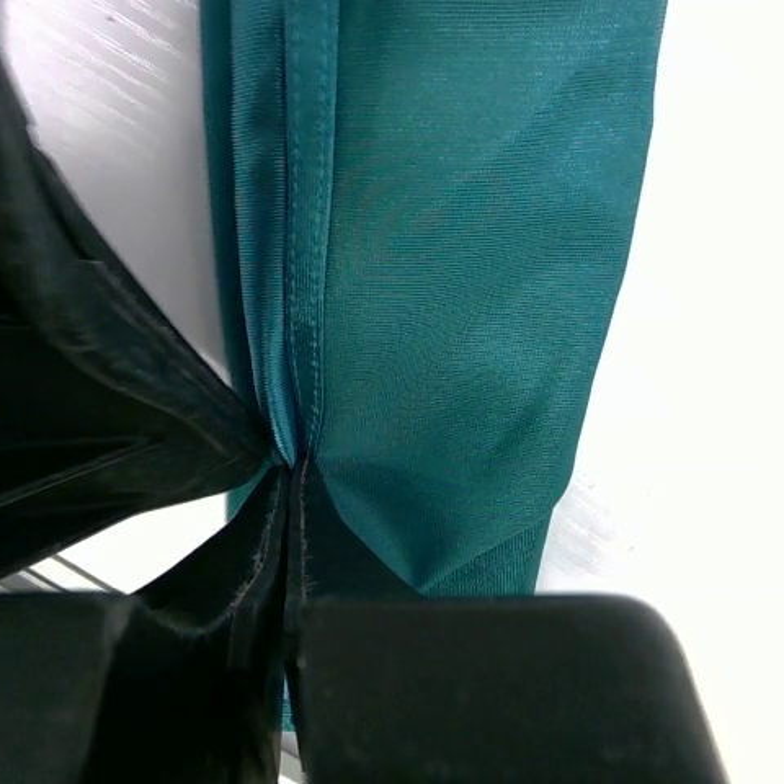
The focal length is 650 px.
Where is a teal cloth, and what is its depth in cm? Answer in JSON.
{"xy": [428, 162], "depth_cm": 13.4}
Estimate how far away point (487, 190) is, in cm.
13.2
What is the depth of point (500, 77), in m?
0.12
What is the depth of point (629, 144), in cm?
12.4
